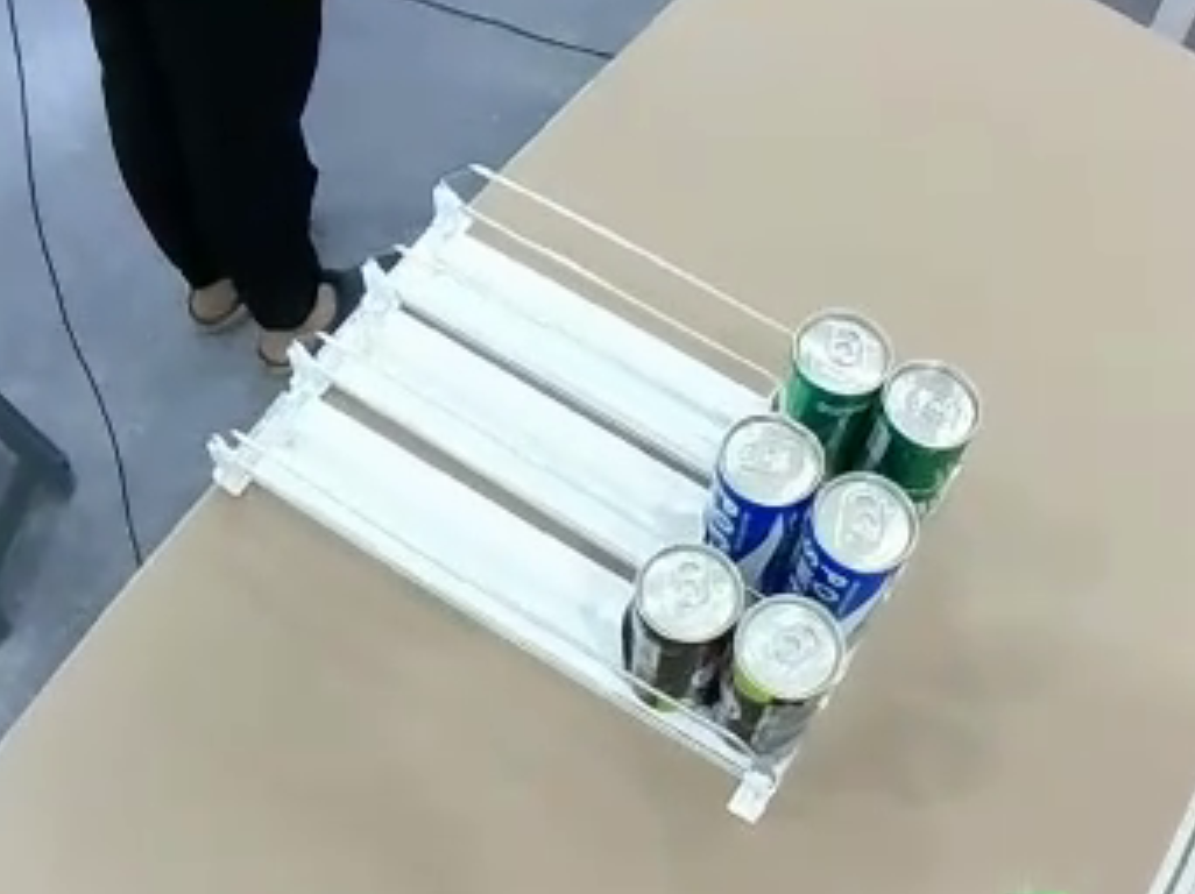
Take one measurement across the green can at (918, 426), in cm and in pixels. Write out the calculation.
Real size ≈ 4.5 cm
Edges: (881, 407), (961, 450)
Size in the image = √((961 - 881)² + (450 - 407)²) = 91 px
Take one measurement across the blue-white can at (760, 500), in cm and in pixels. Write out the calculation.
Real size ≈ 4.5 cm
Edges: (714, 483), (802, 516)
Size in the image = √((802 - 714)² + (516 - 483)²) = 94 px
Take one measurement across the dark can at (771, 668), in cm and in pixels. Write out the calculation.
Real size ≈ 4.9 cm
Edges: (734, 641), (819, 703)
Size in the image = √((819 - 734)² + (703 - 641)²) = 105 px
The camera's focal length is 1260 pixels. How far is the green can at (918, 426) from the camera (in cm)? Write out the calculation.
Depth = focal length · real size / size in the image = 1260 · 4.5 / 91 = 62.3 cm
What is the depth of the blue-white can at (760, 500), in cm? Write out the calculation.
Depth = focal length · real size / size in the image = 1260 · 4.5 / 94 = 60.3 cm
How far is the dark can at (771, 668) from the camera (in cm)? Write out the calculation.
Depth = focal length · real size / size in the image = 1260 · 4.9 / 105 = 58.8 cm
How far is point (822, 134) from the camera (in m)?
0.880
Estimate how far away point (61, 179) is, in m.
1.945
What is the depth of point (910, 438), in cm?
61.6
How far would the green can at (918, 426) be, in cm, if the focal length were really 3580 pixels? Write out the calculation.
Depth = focal length · real size / size in the image = 3580 · 4.5 / 91 = 177.0 cm
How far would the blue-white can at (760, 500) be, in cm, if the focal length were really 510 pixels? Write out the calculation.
Depth = focal length · real size / size in the image = 510 · 4.5 / 94 = 24.4 cm
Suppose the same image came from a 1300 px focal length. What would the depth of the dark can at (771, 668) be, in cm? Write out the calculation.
Depth = focal length · real size / size in the image = 1300 · 4.9 / 105 = 60.7 cm
